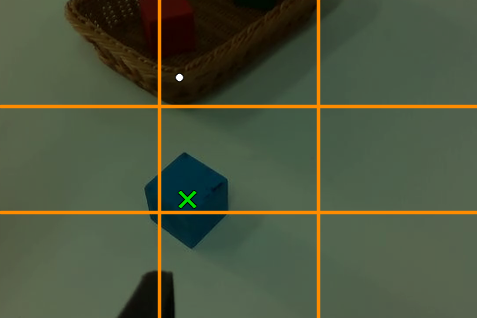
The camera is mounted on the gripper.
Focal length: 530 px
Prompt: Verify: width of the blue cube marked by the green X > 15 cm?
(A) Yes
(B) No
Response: B

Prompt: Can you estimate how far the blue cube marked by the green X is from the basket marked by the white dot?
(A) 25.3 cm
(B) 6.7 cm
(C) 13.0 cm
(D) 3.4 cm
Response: C

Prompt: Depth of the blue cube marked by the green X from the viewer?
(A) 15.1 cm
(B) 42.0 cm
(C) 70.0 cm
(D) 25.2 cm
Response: B

